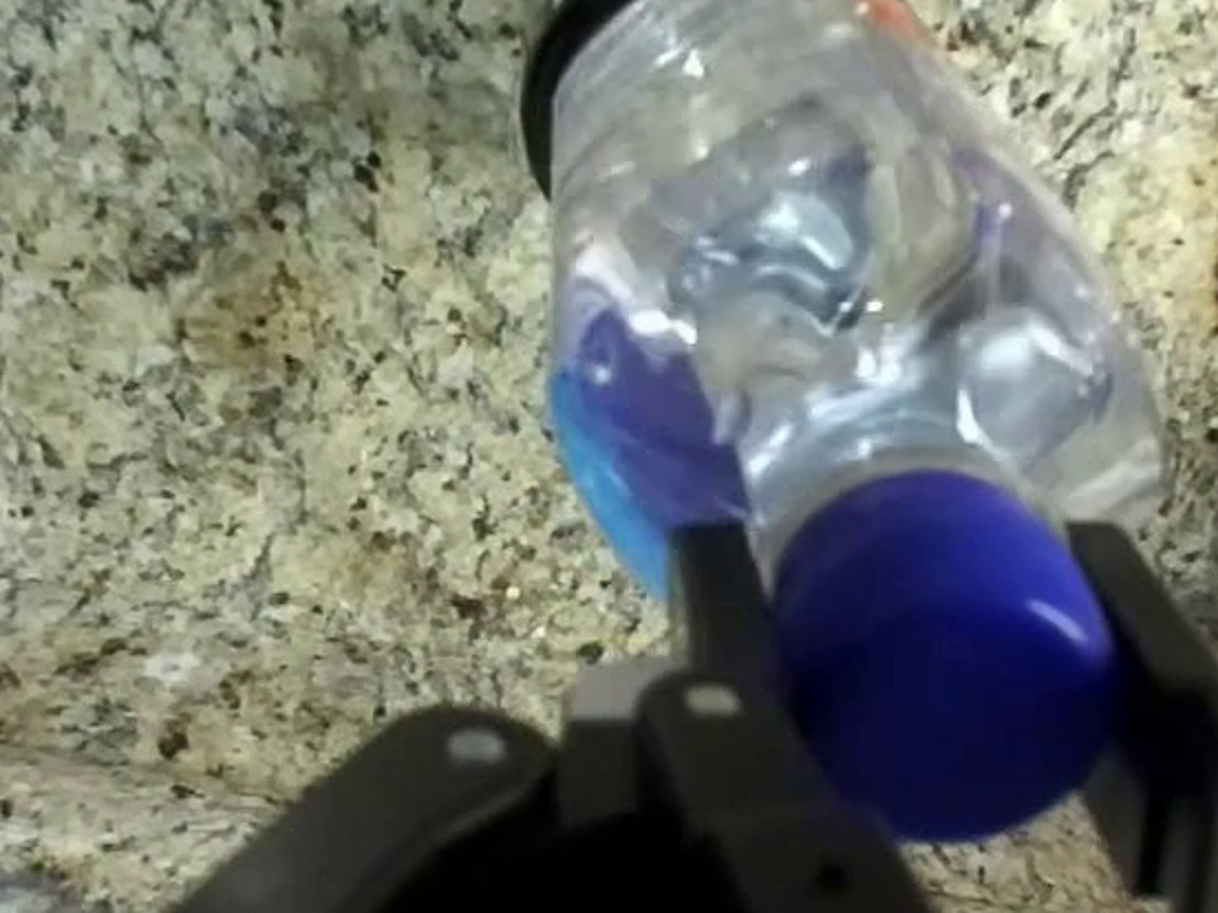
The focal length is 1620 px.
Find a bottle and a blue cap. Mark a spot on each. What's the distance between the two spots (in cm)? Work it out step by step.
Bottle: at (850, 376), depth ≈ 17.7 cm
Blue cap: at (949, 651), depth ≈ 14.3 cm
Gap in the image plane ≈ 2.7 cm
Depth gap = 17.7 - 14.3 = 3.4 cm
Distance = √(gap in the image plane² + depth gap²) = √(2.7² + 3.4²) = 4.3 cm
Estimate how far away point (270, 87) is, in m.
0.41
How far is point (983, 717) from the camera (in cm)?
14.5
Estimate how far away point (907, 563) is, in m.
0.15
